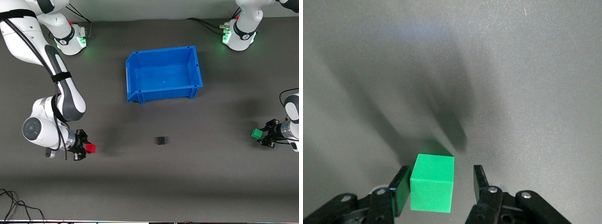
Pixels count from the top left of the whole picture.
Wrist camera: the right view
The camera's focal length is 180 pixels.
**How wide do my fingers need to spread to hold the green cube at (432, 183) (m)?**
0.034 metres

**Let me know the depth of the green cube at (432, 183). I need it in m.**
0.144 metres

